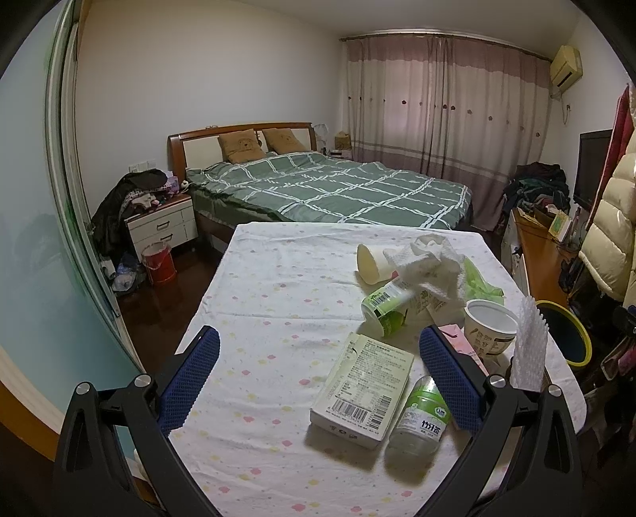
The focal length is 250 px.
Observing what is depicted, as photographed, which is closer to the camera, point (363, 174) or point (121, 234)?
point (121, 234)

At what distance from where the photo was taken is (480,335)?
0.787 ft

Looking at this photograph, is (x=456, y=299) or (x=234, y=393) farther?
(x=456, y=299)

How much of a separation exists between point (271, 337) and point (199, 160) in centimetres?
223.0

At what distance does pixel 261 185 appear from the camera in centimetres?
170.1

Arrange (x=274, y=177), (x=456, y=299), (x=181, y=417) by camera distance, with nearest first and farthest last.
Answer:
(x=181, y=417) → (x=456, y=299) → (x=274, y=177)

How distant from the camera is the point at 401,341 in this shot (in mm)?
311

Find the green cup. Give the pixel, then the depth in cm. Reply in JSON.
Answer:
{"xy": [384, 308], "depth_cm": 29.5}

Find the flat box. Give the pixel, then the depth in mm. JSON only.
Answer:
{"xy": [363, 394], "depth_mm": 211}

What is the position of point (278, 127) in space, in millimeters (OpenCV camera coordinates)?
(-442, -1588, 2556)

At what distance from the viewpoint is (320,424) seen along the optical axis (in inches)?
7.95

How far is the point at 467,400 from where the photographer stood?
6.1 cm

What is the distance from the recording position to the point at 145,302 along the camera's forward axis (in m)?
1.407

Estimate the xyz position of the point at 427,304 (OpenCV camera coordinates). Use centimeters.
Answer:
(15.9, 5.9, 31.7)

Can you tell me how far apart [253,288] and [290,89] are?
3044 mm

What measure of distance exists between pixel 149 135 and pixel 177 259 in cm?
116.5

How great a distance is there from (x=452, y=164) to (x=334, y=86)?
6.735 ft

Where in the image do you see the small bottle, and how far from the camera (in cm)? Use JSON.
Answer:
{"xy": [419, 414], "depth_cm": 17.5}

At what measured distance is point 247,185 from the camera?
168.1 cm

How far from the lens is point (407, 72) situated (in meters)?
2.341
